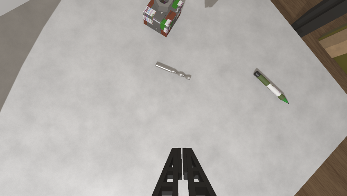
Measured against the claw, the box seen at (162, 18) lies left.
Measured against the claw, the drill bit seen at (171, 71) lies left.
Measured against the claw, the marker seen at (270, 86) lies right.
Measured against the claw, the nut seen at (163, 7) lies left.
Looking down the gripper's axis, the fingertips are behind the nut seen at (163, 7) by 277mm.
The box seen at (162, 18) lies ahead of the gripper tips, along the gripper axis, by 284mm.
